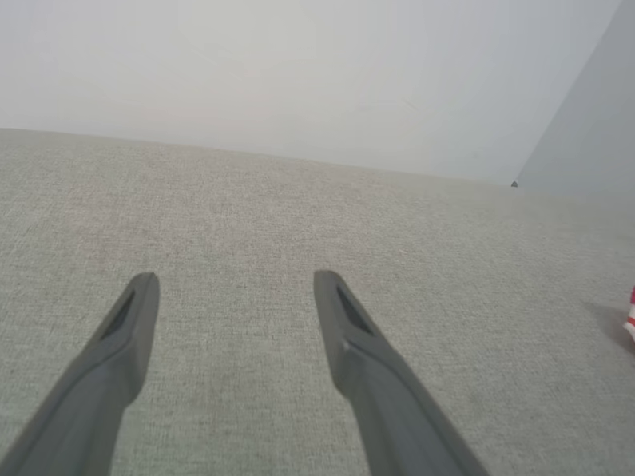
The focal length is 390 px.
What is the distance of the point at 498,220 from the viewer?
0.371 m

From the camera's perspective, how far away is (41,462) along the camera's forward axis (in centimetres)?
5.0

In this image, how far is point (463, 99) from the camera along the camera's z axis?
661mm

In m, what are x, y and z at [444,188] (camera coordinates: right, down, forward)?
(0.121, -0.050, 0.409)

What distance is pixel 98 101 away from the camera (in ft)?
1.760

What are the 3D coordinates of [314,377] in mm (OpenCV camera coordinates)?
(-2, 67, 194)

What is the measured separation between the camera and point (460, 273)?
28.8 centimetres

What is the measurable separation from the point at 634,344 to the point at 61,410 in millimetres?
328

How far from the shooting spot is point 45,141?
0.331 m

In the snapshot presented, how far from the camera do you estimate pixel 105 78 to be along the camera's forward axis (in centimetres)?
52.0

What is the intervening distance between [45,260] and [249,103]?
1.467 feet

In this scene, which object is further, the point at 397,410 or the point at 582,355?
the point at 582,355

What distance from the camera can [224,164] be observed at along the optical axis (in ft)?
1.157

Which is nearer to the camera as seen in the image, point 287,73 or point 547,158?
point 287,73

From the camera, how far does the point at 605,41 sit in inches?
25.55

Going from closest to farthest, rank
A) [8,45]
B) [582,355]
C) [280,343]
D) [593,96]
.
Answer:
[280,343], [582,355], [8,45], [593,96]

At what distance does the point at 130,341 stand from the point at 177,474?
10.4 cm

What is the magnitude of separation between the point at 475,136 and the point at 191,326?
2.120 ft

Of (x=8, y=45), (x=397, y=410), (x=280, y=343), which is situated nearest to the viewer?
(x=397, y=410)

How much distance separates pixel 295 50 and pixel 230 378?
50.4 cm

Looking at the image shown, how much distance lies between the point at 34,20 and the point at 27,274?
0.466m

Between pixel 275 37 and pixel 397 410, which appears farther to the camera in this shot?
pixel 275 37

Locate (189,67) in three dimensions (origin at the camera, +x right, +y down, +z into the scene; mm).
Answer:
(-184, -250, 536)
